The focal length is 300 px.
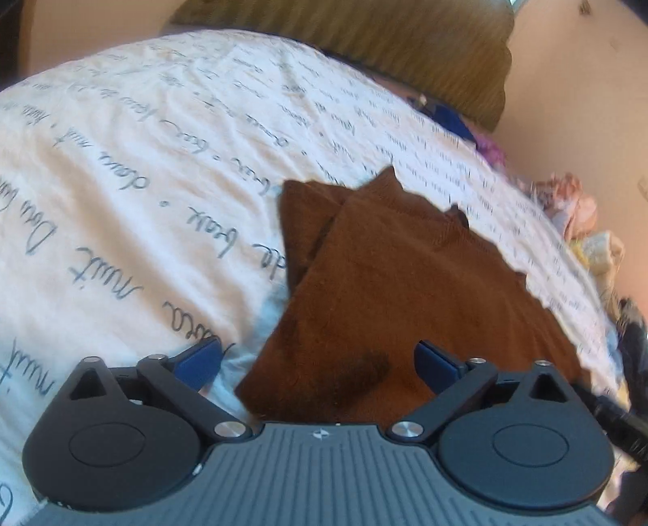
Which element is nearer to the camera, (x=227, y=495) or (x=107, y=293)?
(x=227, y=495)

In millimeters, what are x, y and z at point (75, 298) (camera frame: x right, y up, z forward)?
(-120, -13, 112)

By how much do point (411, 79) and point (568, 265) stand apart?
105.3cm

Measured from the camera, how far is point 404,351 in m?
0.186

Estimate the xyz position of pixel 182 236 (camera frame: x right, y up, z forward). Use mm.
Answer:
(-79, 20, 161)

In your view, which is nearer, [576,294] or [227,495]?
[227,495]

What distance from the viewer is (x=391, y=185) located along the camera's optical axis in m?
0.295

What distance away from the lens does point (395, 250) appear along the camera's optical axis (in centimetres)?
23.6

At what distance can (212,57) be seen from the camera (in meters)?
0.315

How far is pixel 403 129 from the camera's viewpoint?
1.493ft

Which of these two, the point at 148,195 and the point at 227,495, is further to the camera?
the point at 148,195

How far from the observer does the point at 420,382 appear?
0.178 meters

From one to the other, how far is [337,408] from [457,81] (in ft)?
5.536

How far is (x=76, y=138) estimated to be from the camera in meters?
0.149

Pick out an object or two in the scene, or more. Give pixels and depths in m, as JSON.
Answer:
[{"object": "bed", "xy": [121, 170], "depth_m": 0.159}, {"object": "brown sweater", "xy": [388, 291], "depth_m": 0.208}]

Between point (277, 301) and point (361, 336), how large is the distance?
5.3cm

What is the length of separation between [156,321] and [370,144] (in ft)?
1.104

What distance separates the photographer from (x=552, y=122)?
1459 mm
